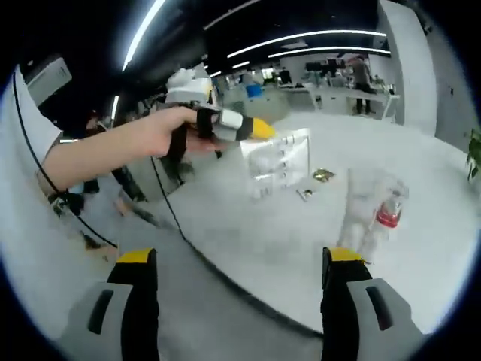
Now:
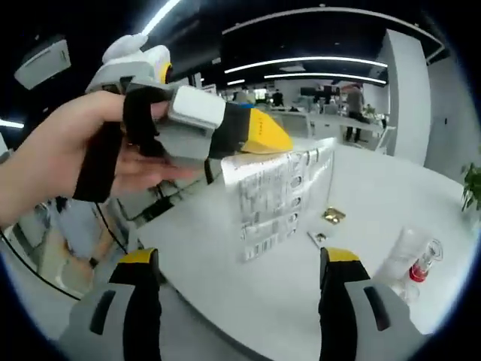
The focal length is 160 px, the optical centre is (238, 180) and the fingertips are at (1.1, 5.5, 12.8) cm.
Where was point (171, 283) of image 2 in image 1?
[189, 239]
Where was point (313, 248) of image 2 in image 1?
[301, 202]
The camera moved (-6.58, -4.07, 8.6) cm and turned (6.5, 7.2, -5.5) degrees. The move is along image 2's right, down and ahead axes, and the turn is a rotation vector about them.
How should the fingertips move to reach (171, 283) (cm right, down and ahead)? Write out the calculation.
Match in image 1: (189, 239)
Lens distortion: too large to triangulate
Depth by eye: about 26.2 cm
Right of the camera: about -13.9 cm
Down from the camera: about 21.4 cm
From the fingertips = (right, down, depth) - fingertips = (-13.9, 21.4, 26.2) - (1.1, 5.5, 12.8) = (-15.0, 15.9, 13.4) cm
Between the fingers? no
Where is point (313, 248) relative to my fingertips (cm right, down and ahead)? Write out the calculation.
Match in image 1: (301, 202)
Lens distortion: too large to triangulate
Depth by eye: about 30.5 cm
Right of the camera: about 16.9 cm
Down from the camera: about 15.1 cm
From the fingertips = (right, down, depth) - fingertips = (16.9, 15.1, 30.5) - (1.1, 5.5, 12.8) = (15.8, 9.6, 17.7) cm
Between the fingers? no
